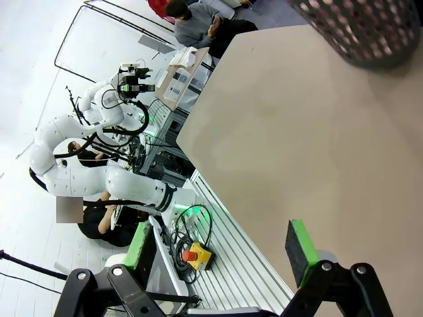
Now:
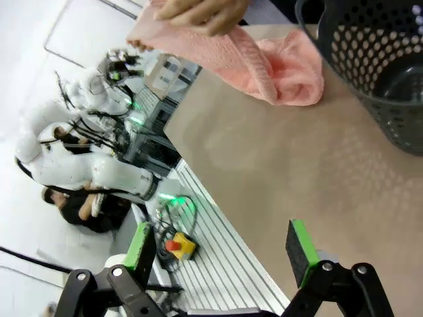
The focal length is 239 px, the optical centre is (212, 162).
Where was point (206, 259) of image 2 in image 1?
[223, 268]
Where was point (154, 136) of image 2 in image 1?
[168, 147]
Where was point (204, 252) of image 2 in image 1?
[221, 261]
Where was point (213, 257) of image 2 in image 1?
[230, 266]
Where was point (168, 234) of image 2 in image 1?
[185, 244]
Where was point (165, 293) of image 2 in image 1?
[183, 304]
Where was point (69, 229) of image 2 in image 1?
[89, 244]
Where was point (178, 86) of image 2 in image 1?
[188, 97]
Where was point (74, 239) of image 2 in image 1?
[94, 253]
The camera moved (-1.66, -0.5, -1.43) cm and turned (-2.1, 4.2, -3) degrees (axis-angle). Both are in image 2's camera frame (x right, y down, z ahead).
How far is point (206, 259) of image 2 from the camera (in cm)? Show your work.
Same point in image 1: (223, 268)
Lens distortion: too large to triangulate
Depth by eye: about 77.7 cm
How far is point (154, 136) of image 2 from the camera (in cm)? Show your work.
Same point in image 1: (168, 147)
Lens distortion: small
With the camera's turn undone = (168, 147) rotated by (2.1, -4.2, 3) degrees = (151, 135)
Parallax in x = 151 - 154 = -3 px, too small to triangulate
Depth by eye: about 210.4 cm
